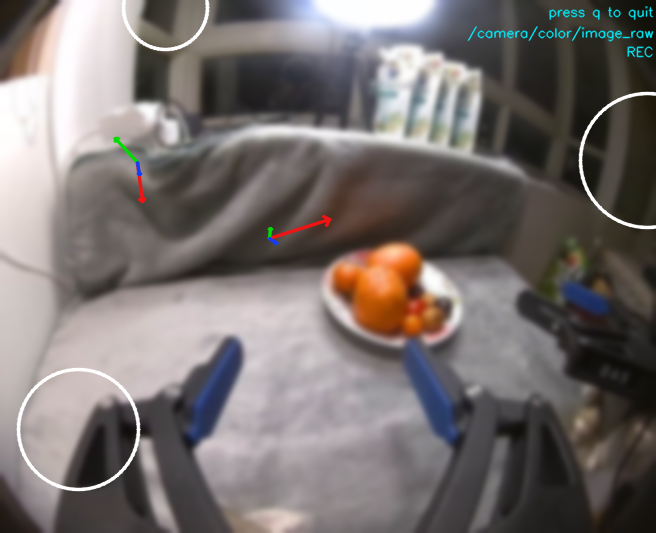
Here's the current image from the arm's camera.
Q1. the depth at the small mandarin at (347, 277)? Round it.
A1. 29 centimetres

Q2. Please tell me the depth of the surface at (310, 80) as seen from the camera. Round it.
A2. 90 centimetres

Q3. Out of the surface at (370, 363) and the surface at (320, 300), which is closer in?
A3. the surface at (370, 363)

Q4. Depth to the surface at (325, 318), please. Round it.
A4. 30 centimetres

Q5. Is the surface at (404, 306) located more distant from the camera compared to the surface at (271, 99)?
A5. no

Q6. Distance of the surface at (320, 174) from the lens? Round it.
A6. 30 centimetres

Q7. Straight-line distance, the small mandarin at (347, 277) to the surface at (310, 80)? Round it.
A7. 106 centimetres

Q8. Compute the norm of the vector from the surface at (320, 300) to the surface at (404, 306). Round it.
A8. 11 centimetres

